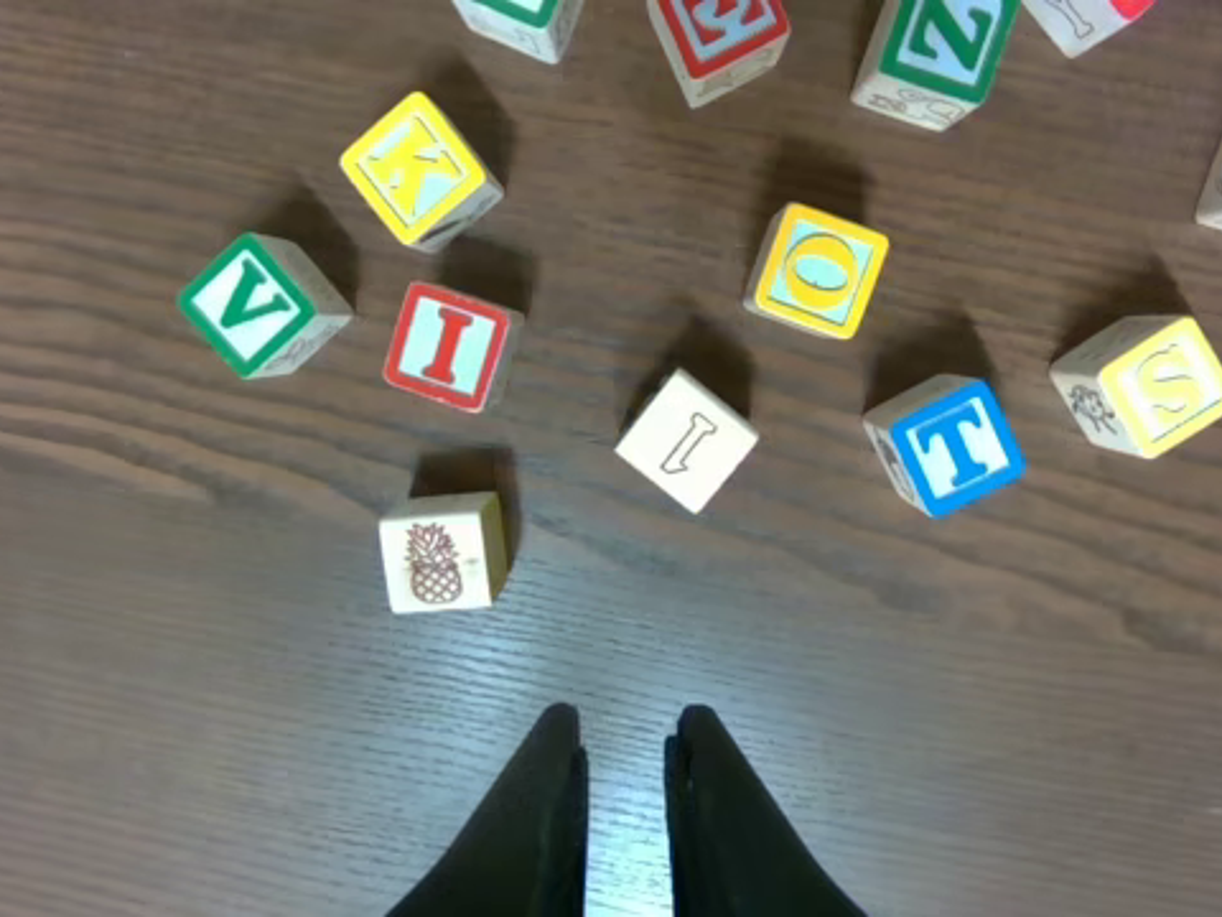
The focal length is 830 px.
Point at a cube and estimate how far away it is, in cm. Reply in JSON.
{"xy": [821, 263], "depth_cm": 22.5}
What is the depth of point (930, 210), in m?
0.250
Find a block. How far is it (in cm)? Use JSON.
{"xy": [413, 166], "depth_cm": 22.4}
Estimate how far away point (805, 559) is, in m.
0.269
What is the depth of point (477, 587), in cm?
24.2
